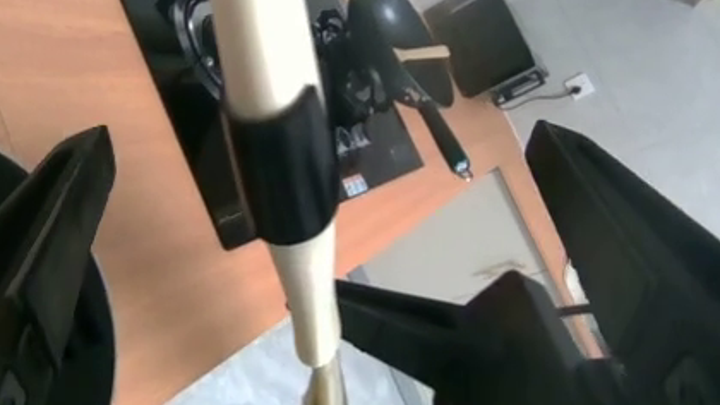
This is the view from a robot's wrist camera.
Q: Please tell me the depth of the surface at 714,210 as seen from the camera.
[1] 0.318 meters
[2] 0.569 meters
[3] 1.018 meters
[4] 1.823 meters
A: 4
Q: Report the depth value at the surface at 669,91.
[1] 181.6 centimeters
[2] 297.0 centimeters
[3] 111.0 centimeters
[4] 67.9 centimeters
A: 1
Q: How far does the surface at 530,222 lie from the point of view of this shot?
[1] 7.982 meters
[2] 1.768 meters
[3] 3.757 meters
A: 2
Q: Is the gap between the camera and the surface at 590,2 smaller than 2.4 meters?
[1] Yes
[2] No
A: 1
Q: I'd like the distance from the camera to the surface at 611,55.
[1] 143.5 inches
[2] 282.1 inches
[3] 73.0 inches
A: 3
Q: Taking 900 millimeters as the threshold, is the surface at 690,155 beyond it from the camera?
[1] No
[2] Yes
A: 2
